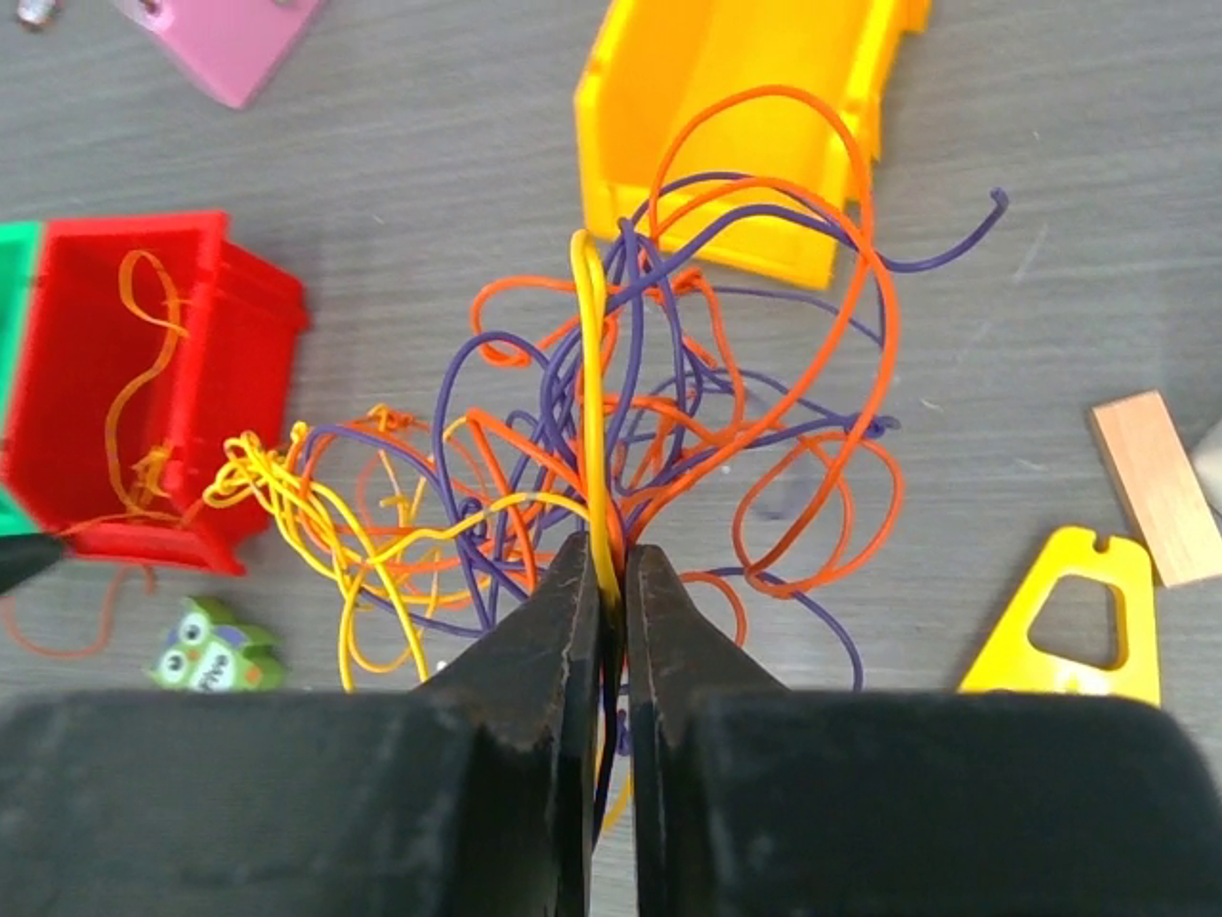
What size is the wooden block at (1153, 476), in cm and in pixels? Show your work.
Actual size ≈ 7.5 cm
Opposite edges: (1120, 400), (1198, 579)
Apparent size = √((1198 − 1120)² + (579 − 400)²) = 195 px
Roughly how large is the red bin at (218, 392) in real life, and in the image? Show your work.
Actual size ≈ 18.6 cm
Opposite edges: (116, 559), (187, 215)
Apparent size = √((187 − 116)² + (559 − 215)²) = 351 px
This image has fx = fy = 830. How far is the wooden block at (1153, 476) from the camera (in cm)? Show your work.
Distance from the camera = focal length × actual size ÷ apparent size = 830 × 7.5 ÷ 195 = 31.9 cm
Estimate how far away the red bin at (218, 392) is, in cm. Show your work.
Distance from the camera = focal length × actual size ÷ apparent size = 830 × 18.6 ÷ 351 = 44.0 cm
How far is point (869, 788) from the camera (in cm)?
3.2
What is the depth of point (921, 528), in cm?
36.0
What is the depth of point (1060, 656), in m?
0.335
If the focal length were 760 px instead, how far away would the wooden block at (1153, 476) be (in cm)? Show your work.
Distance from the camera = focal length × actual size ÷ apparent size = 760 × 7.5 ÷ 195 = 29.2 cm
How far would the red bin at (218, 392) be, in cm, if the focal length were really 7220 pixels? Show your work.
Distance from the camera = focal length × actual size ÷ apparent size = 7220 × 18.6 ÷ 351 = 382.6 cm
